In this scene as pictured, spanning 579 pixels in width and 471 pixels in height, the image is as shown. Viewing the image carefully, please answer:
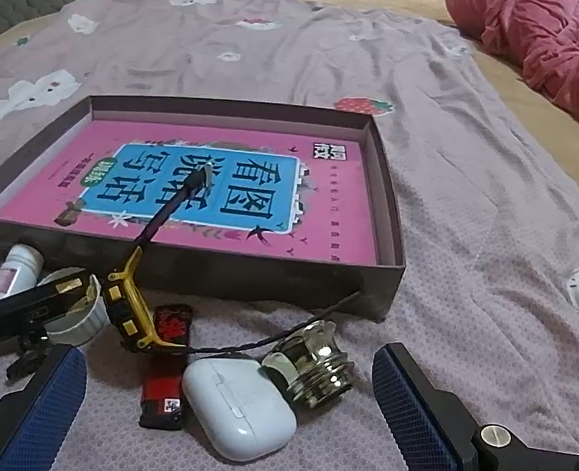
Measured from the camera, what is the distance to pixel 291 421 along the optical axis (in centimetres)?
19.2

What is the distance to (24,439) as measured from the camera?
0.067m

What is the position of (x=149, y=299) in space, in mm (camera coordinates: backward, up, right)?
(-252, -40, -85)

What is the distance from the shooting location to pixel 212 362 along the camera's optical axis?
0.668ft

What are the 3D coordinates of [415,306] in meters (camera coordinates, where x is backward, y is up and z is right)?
(-0.259, -0.044, 0.080)

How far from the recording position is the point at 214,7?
2.749ft

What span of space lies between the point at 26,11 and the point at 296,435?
3.999 feet

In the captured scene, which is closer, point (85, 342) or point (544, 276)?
point (85, 342)

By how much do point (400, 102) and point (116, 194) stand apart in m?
0.364

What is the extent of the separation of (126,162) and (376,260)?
0.230 m

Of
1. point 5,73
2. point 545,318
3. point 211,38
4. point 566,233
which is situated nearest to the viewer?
point 545,318

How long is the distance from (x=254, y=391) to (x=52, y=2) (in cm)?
129.0

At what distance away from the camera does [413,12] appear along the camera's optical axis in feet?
3.748

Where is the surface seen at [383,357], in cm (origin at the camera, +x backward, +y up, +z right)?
(-11.2, -3.3, 2.6)

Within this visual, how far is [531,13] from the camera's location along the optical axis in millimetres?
732

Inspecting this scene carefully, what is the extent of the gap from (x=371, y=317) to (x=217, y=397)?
4.29 inches

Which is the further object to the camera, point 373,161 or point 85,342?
point 373,161

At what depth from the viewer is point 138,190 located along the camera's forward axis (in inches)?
12.75

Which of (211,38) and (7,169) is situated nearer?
(7,169)

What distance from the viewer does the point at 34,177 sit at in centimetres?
32.5

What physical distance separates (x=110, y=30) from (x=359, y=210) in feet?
2.126

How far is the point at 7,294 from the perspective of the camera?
214 millimetres

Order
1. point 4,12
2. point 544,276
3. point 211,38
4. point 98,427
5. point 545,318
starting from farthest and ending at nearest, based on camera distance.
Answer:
point 4,12 → point 211,38 → point 544,276 → point 545,318 → point 98,427
